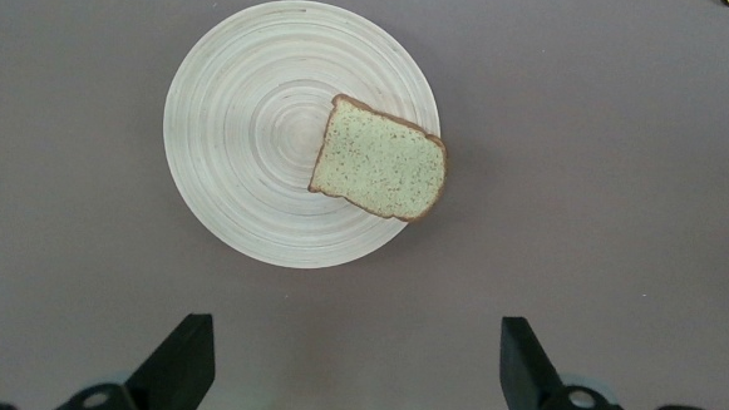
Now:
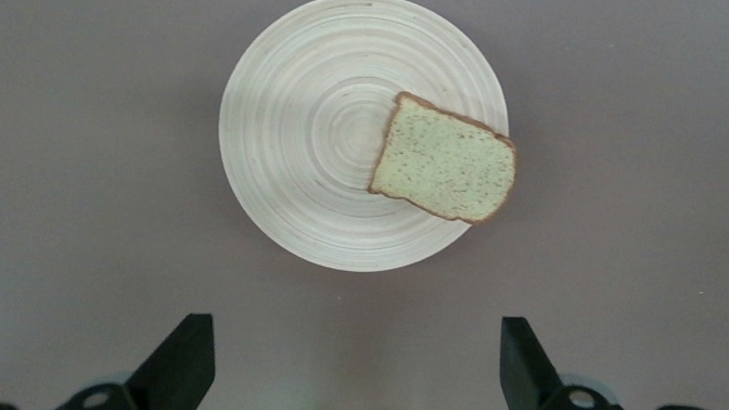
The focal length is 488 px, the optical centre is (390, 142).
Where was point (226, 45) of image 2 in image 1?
[174, 50]
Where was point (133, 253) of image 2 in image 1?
[87, 251]
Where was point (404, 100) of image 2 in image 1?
[340, 102]
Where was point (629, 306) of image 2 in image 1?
[572, 307]
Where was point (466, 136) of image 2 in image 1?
[398, 136]
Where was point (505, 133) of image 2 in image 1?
[436, 133]
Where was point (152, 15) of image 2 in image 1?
[104, 22]
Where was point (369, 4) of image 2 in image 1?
[303, 10]
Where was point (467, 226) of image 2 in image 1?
[403, 224]
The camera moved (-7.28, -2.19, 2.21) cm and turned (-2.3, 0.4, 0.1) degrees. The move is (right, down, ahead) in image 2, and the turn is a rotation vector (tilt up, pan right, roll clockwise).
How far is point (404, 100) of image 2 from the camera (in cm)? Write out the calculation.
Match in image 1: (340, 102)
Lens distortion: small
Without the rotation = (340, 102) rotated by (2.3, -0.4, -0.1) degrees = (336, 82)
Shift in x = 336 - 404 = -68 px
Pixels from centre = 336 - 390 = -54 px
Depth = (focal length * move right - pixels from centre * move ahead) / shift = (488 * (-7.28) - (-54) * 2.21) / (-68) = (-3552.64 - (-119.34)) / (-68) = -3433.3 / (-68) = 50.5 cm
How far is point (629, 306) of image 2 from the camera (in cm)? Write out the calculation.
Match in image 1: (572, 307)
Lens distortion: small
Without the rotation = (572, 307) rotated by (2.3, -0.4, -0.1) degrees = (566, 285)
Shift in x = 566 - 629 = -63 px
Pixels from centre = 566 - 390 = 176 px
Depth = (focal length * move right - pixels from centre * move ahead) / shift = (488 * (-7.28) - 176 * 2.21) / (-63) = (-3552.64 - 388.96) / (-63) = -3941.6 / (-63) = 62.6 cm
